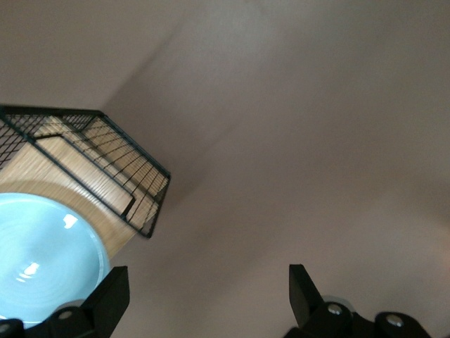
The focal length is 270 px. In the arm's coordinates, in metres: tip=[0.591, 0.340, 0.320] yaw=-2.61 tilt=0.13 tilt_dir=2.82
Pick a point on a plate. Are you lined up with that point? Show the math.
Plate: pixel (53, 257)
Spot straight below the gripper: (202, 164)
Error right in the image ~ -0.177 m
Error up in the image ~ -0.070 m
Image right, in the arm's axes = (cos(yaw), sin(yaw)) = (cos(-2.61), sin(-2.61)) = (-0.862, -0.507)
Image up, in the arm's axes = (-sin(yaw), cos(yaw)) = (0.507, -0.862)
Move = error right * image right + error up * image up = -0.177 * (-0.862, -0.507) + (-0.070) * (0.507, -0.862) = (0.117, 0.150) m
New position = tip + move = (0.591, 0.340) + (0.117, 0.150) = (0.708, 0.490) m
Distance to move = sqrt(0.117**2 + 0.150**2) = 0.190 m
Lined up (within 0.02 m)? 0.190 >= 0.02, so no
